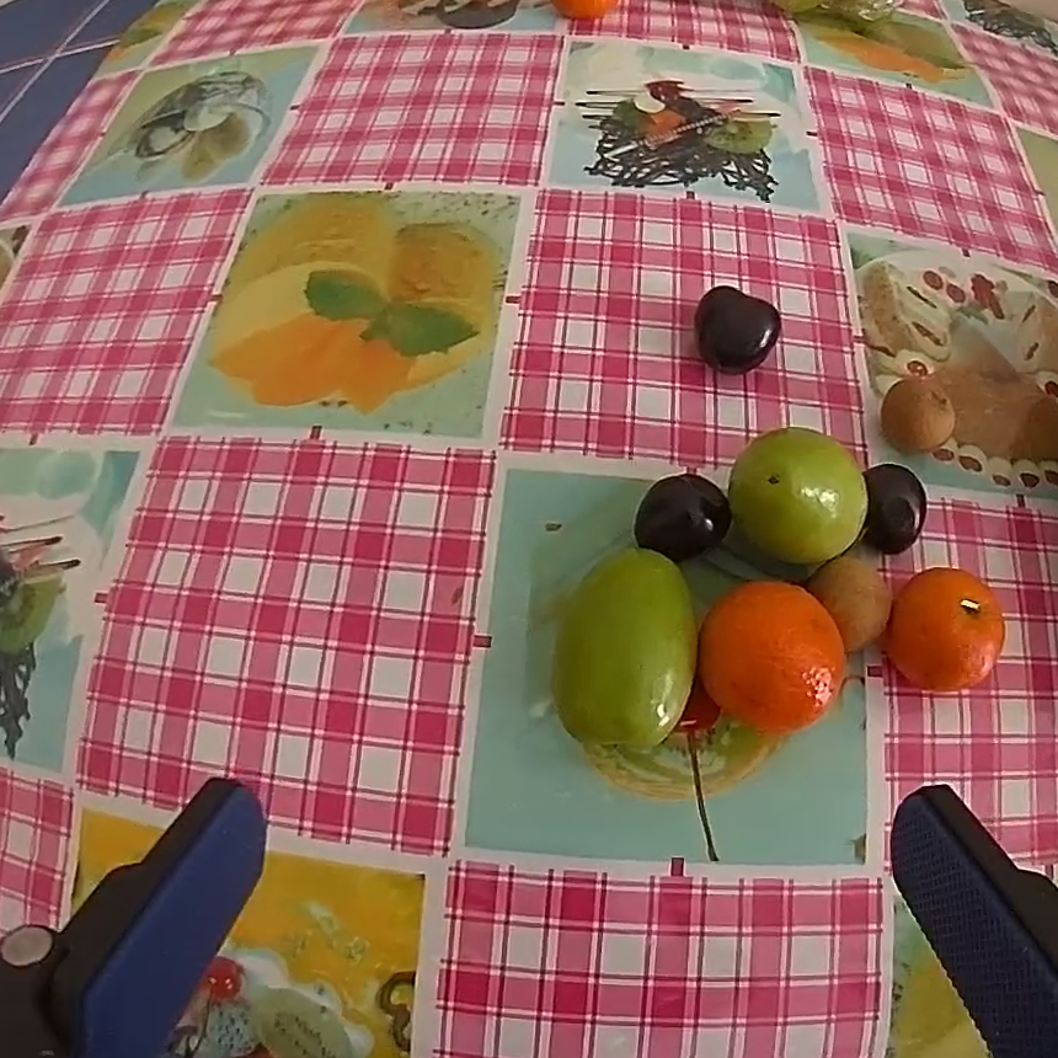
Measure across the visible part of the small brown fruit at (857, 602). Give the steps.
Real size: about 2.6 cm
Opposite edges: (830, 559), (879, 635)
Size in pixels = sqrt((879 - 830)^2 + (635 - 559)^2) = 90 px
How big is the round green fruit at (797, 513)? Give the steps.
Real size: about 3.7 cm
Opposite edges: (797, 427), (797, 564)
Size in pixels = 564 - 427 = 137 px
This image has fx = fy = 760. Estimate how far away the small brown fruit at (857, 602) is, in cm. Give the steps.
Distance = focal length * real size / size in pixels = 760 * 2.6 / 90 = 22.0 cm
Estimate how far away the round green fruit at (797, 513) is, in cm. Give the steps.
Distance = focal length * real size / size in pixels = 760 * 3.7 / 137 = 20.5 cm
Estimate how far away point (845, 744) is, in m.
0.207
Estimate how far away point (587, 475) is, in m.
0.235
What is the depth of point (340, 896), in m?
0.187
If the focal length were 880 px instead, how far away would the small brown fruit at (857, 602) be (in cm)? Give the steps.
Distance = focal length * real size / size in pixels = 880 * 2.6 / 90 = 25.4 cm
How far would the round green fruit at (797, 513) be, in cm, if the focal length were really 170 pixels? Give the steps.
Distance = focal length * real size / size in pixels = 170 * 3.7 / 137 = 4.6 cm
